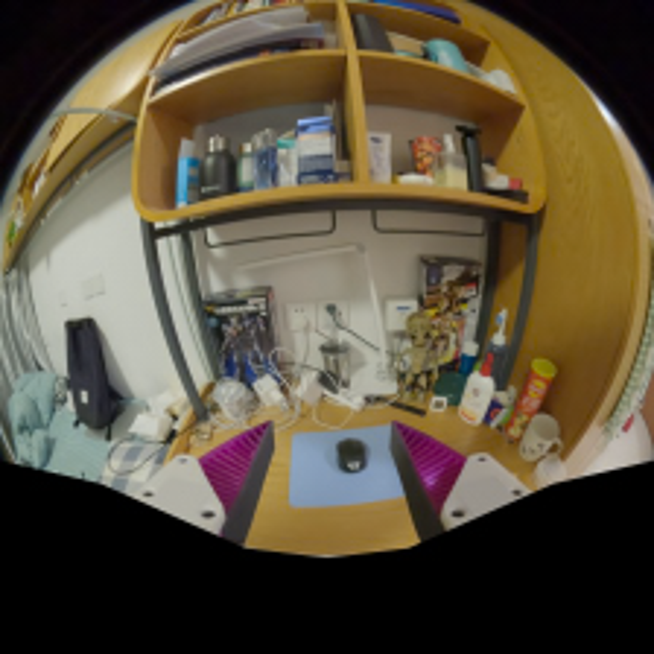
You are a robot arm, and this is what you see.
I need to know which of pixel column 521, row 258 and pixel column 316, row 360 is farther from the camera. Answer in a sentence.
Pixel column 316, row 360 is the more distant one.

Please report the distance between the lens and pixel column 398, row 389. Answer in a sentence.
Pixel column 398, row 389 sits about 70.3 centimeters away.

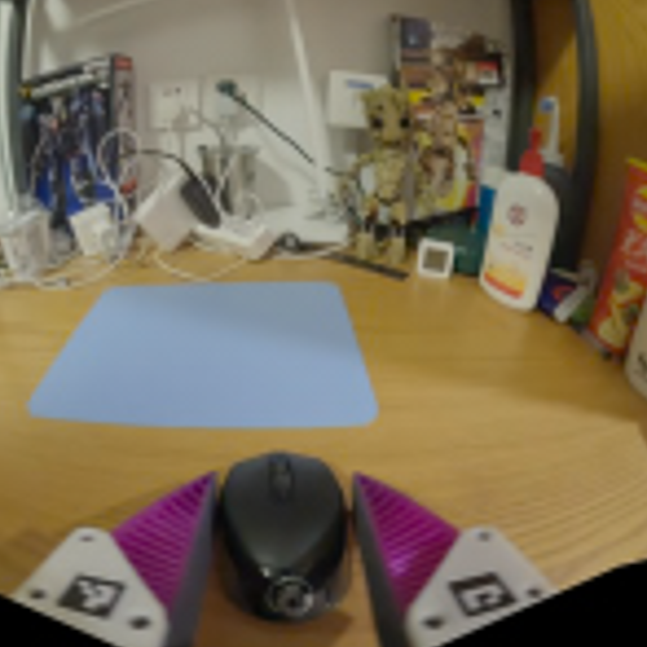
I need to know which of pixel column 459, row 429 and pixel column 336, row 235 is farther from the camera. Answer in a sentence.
Pixel column 336, row 235 is the more distant one.

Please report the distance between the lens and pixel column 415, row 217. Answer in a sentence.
Pixel column 415, row 217 sits about 58.4 centimeters away.

